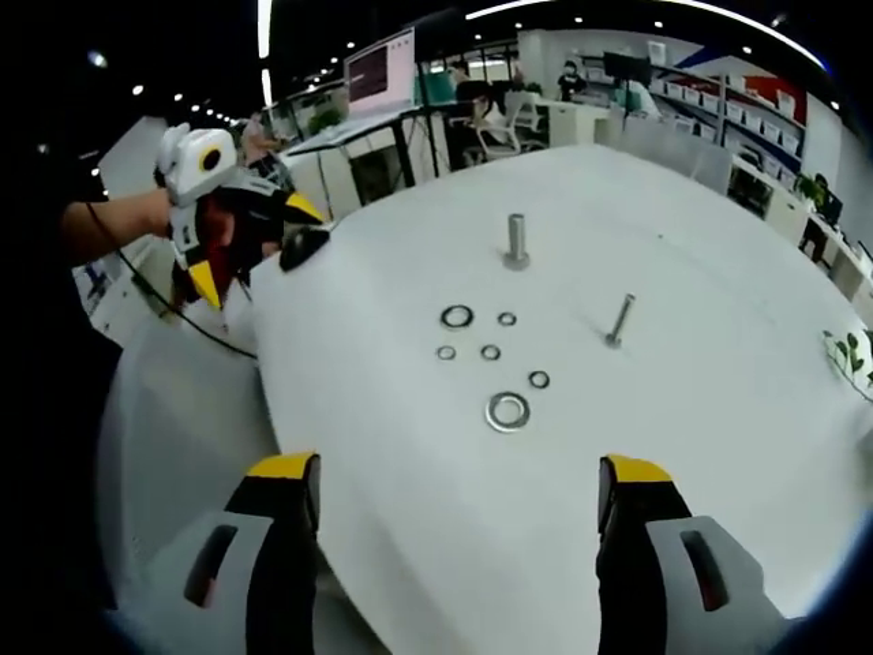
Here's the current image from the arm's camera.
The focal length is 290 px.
which is nearer, the washer seen at x=505, y=396 or the large bolt seen at x=516, y=259 washer
Give me the width of the washer seen at x=505, y=396, please. Use inches. 1.4
